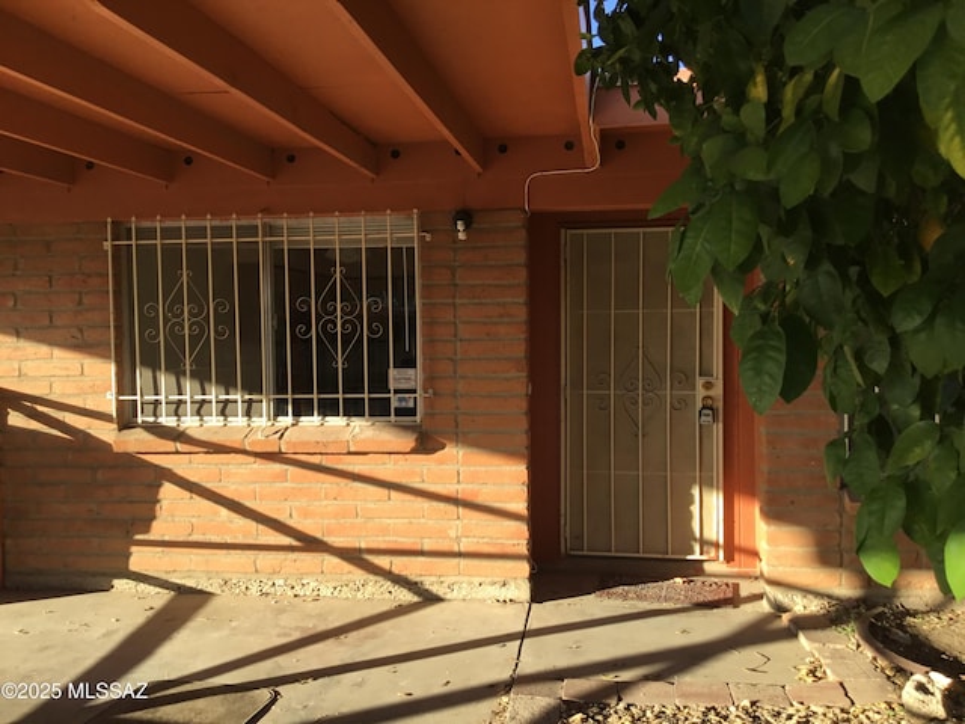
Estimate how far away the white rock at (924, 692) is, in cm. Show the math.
Edge pixels: (900, 694), (949, 694)
Actual size ≈ 19.5 cm
Size in the image = 949 - 900 = 49 px
Focal length ≈ 790 px
Distance from the camera = focal length × actual size / size in the image = 790 × 19.5 / 49 = 314.4 cm
